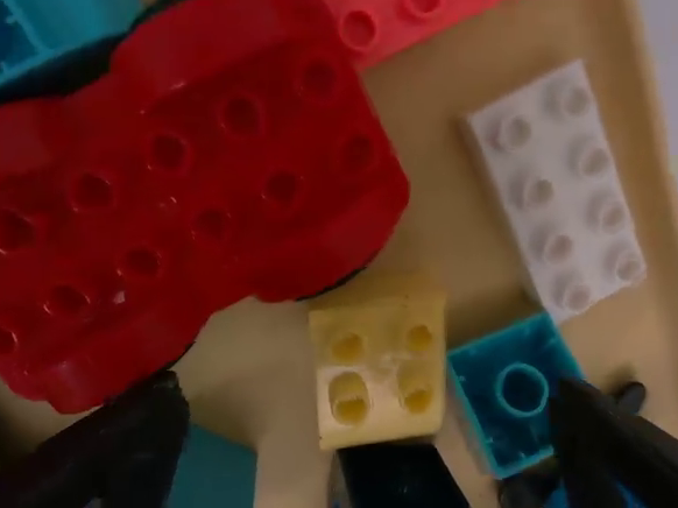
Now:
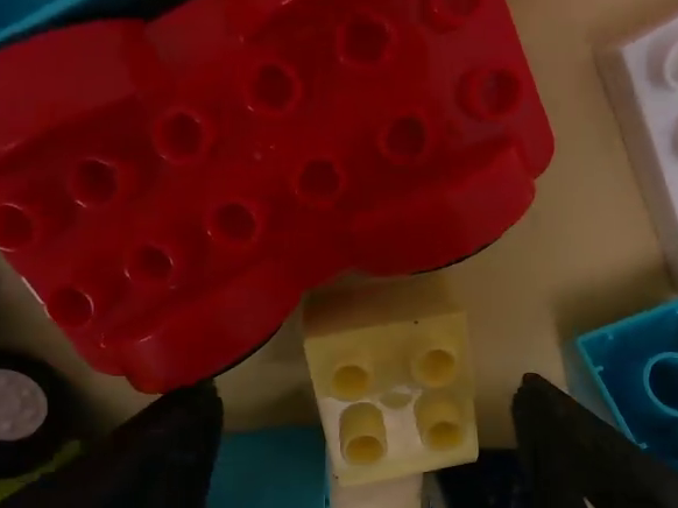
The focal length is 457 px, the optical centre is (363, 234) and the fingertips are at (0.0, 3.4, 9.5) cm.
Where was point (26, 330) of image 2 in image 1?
out of view
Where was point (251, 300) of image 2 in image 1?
[158, 327]
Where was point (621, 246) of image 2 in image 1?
[483, 275]
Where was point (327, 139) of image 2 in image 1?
[217, 192]
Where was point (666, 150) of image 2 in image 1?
[509, 199]
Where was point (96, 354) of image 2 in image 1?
[19, 382]
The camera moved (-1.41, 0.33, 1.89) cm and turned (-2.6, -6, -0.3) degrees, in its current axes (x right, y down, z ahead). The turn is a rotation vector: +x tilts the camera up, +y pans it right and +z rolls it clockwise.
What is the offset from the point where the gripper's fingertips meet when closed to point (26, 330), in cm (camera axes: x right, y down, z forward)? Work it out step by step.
Same point in image 1: out of view, so can't triangulate
Estimated depth ≈ 10.5 cm
Right of the camera ≈ -7.9 cm
Down from the camera ≈ 2.2 cm
From the fingertips = (right, down, depth) - fingertips = (-7.9, 2.2, 10.5) - (0.0, 3.4, 9.5) = (-7.9, -1.2, 1.0) cm
Would closing now pinch that exact spot? no
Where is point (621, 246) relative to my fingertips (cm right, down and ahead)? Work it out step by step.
Same point in image 1: (483, 275)
Lens distortion: small
Corrected for the turn = (483, 275) rotated by (2.6, 6, 0.3) degrees = (535, 256)
Parallax in x = 535 - 621 = -86 px
Pixels from centre = 535 - 363 = 172 px
Depth = (focal length * move right - pixels from centre * move ahead) / parallax = (457 * (-1.41) - 172 * 1.89) / (-86) = (-644.37 - 325.08) / (-86) = -969.45 / (-86) = 11.3 cm
Right of the camera = (x - centre x) * depth / focal length = (621 - 363) * 11.3 / 457 = 6.4 cm
Down from the camera = (y - centre y) * depth / focal length = (246 - 234) * 11.3 / 457 = 0.3 cm
From the fingertips = (right, down, depth) - fingertips = (6.4, 0.3, 11.3) - (0.0, 3.4, 9.5) = (6.4, -3.1, 1.8) cm
Would closing now pinch that exact spot? no
